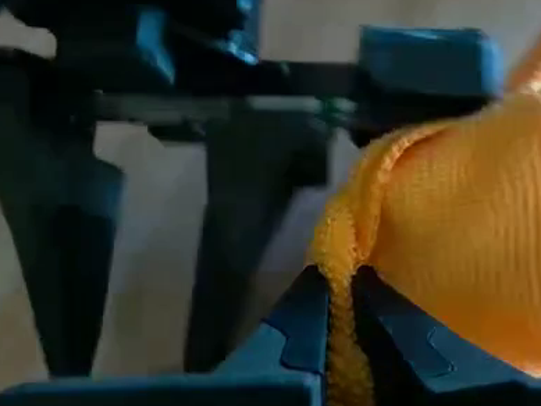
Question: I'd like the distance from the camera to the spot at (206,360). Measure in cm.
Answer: 13 centimeters

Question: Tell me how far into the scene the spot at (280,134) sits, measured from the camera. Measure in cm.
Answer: 12 centimeters

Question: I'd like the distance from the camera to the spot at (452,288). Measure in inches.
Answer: 4 inches

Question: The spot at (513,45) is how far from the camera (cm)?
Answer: 21 centimeters

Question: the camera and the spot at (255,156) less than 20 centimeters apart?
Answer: yes

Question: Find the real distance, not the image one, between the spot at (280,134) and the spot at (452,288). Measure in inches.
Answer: 2 inches

